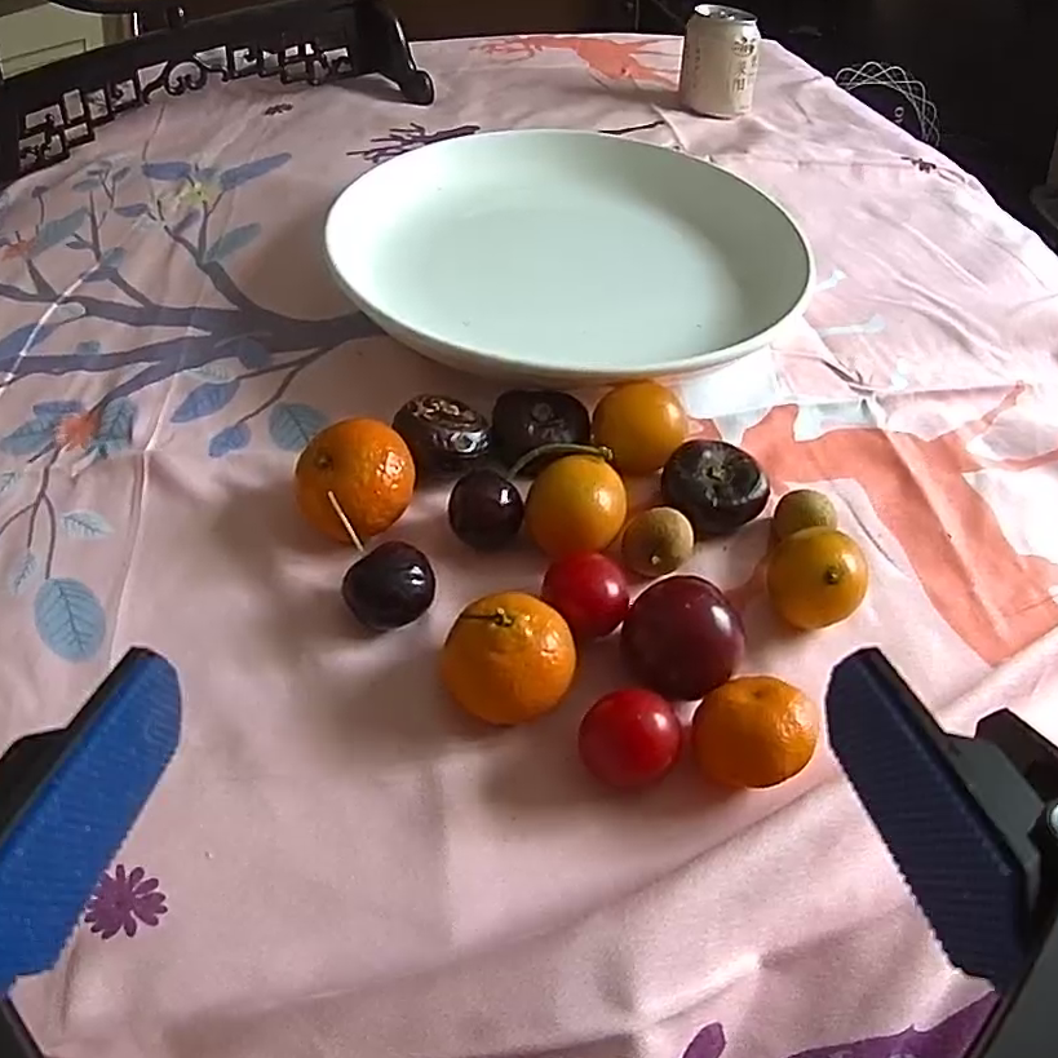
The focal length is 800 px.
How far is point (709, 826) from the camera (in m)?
0.21
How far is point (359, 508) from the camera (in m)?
0.27
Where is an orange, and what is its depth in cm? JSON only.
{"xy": [638, 424], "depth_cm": 30.5}
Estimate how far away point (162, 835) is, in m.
0.20
